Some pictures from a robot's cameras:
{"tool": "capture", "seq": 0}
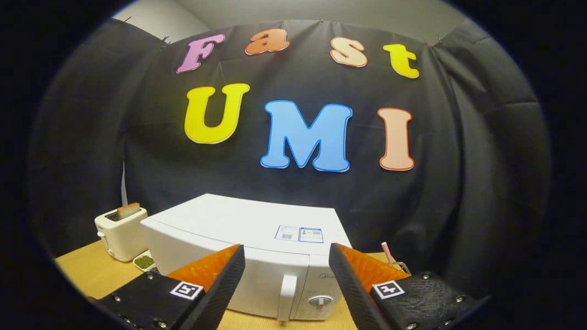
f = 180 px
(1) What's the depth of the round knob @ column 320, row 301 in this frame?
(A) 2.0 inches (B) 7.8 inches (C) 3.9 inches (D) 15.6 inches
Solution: B
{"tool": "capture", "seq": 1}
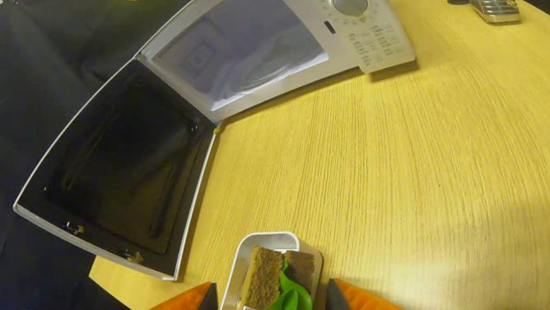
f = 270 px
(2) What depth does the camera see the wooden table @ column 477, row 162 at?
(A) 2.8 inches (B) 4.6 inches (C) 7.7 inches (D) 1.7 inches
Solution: C
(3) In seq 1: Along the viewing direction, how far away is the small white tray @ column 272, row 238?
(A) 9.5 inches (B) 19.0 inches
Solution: A
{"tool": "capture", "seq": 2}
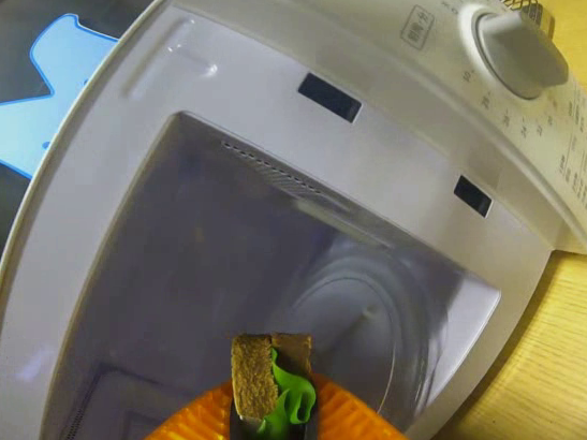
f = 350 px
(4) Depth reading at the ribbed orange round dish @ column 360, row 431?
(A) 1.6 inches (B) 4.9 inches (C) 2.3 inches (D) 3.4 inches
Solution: D
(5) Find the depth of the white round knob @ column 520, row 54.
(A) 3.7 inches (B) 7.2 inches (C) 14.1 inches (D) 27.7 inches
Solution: A
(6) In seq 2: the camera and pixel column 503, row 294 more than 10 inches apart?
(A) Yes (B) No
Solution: B
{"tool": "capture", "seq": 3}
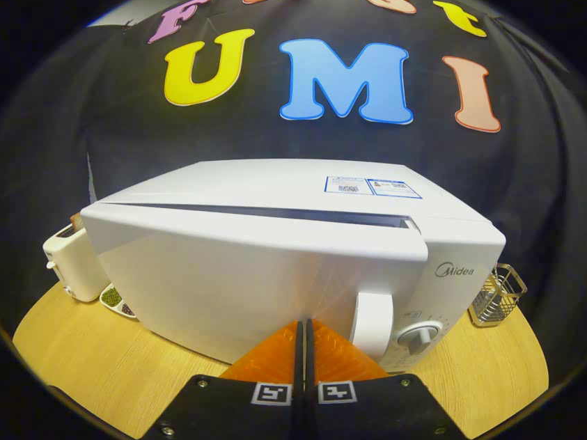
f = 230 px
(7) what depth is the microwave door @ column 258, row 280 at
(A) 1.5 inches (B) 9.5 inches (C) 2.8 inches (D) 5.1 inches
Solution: D
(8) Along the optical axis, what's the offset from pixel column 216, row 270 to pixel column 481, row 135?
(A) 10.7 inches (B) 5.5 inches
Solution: A
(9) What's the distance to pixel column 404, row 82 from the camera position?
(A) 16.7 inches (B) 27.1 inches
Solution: A
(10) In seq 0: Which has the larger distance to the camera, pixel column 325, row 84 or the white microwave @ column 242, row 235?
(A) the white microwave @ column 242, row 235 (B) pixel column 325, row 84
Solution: B
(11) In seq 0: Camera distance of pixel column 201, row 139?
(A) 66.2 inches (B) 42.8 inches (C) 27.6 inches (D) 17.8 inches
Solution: C
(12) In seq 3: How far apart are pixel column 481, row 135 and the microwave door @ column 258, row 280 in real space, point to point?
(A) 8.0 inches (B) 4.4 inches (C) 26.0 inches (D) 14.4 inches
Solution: C
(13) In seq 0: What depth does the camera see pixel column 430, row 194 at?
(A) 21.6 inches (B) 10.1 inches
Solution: A
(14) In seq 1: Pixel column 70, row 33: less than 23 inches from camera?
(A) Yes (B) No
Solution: B
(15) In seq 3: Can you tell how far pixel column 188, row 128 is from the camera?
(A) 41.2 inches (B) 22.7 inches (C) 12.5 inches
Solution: B
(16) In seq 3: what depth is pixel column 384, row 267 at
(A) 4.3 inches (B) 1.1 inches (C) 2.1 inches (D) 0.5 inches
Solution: A
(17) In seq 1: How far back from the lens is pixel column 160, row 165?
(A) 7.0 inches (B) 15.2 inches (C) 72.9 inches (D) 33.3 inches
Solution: B
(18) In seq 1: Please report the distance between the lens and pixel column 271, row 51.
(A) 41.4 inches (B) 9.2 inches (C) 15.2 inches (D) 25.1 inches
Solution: C
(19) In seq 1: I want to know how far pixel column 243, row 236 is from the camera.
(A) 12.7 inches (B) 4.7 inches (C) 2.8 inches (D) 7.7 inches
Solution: A
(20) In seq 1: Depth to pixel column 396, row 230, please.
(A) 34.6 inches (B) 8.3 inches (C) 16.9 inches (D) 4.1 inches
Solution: B
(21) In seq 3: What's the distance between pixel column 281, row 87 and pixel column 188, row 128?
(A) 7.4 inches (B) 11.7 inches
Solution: B
